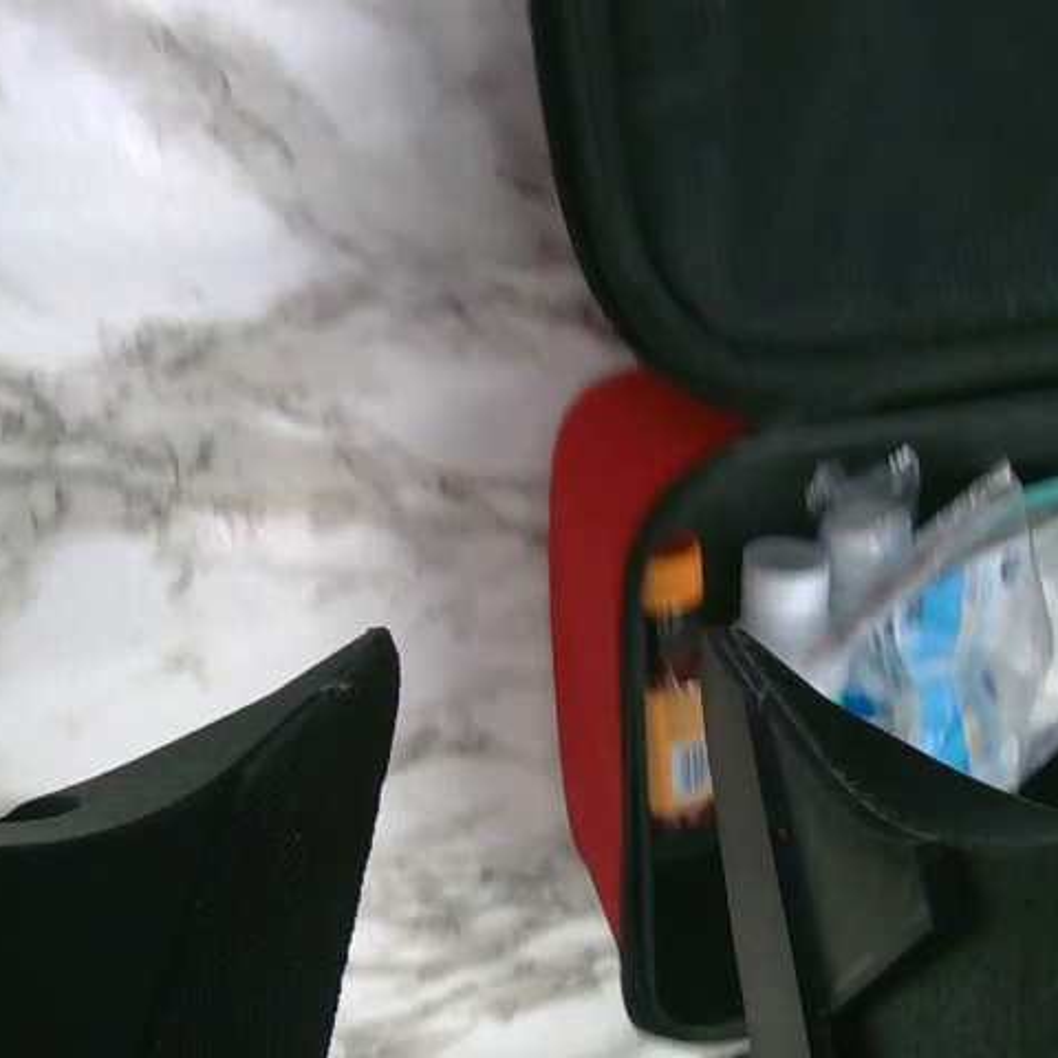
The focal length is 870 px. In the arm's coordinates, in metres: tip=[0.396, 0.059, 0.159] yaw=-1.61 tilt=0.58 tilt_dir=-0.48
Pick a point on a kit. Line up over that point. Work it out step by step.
Kit: pixel (973, 232)
Where the gripper would land: (447, 451)
Offset right in the picture ≈ 0.113 m
Offset up in the picture ≈ 0.066 m
Picture right, in the arm's axes = (cos(yaw), sin(yaw)) = (cos(-1.61), sin(-1.61)) = (-0.039, -0.999)
Picture up, in the arm's axes = (-sin(yaw), cos(yaw)) = (0.999, -0.039)
Move = offset right * picture right + offset up * picture up = 0.113 * (-0.039, -0.999) + 0.066 * (0.999, -0.039) = (0.062, -0.115) m
Target = tip + move = (0.396, 0.059) + (0.062, -0.115) = (0.458, -0.056) m
Distance to move = sqrt(0.062^2 + (-0.115)^2) = 0.131 m
Lined up already (within 0.02 m)? 0.131 >= 0.02, so no
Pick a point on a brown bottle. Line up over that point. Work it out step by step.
Brown bottle: pixel (679, 770)
Where the gripper would land: (447, 451)
Offset right in the picture ≈ 0.064 m
Offset up in the picture ≈ -0.100 m
Picture right, in the arm's axes = (cos(yaw), sin(yaw)) = (cos(-1.61), sin(-1.61)) = (-0.039, -0.999)
Picture up, in the arm's axes = (-sin(yaw), cos(yaw)) = (0.999, -0.039)
Move = offset right * picture right + offset up * picture up = 0.064 * (-0.039, -0.999) + (-0.100) * (0.999, -0.039) = (-0.102, -0.060) m
Target = tip + move = (0.396, 0.059) + (-0.102, -0.060) = (0.294, -0.001) m
Distance to move = sqrt((-0.102)^2 + (-0.060)^2) = 0.118 m
Lined up already (within 0.02 m)? 0.118 >= 0.02, so no
